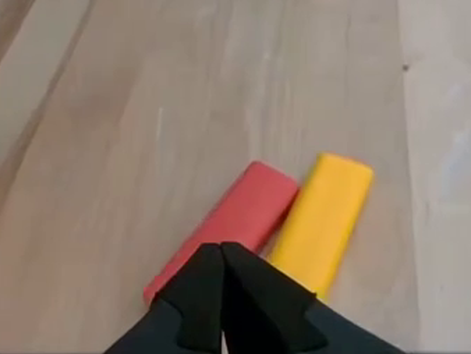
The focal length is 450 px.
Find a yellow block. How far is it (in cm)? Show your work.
Pixel: (311, 243)
Endpoints: (291, 210), (350, 235)
Span in pixels = sqrt((350 - 291)^2 + (235 - 210)^2) = 64 px
True span: about 2.4 cm
Depth = focal length * true span / span in pixels = 450 * 2.4 / 64 = 16.9 cm
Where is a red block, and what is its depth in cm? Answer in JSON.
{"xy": [243, 220], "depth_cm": 18.2}
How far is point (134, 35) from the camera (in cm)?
27.7
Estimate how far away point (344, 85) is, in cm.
22.8
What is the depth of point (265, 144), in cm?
21.7
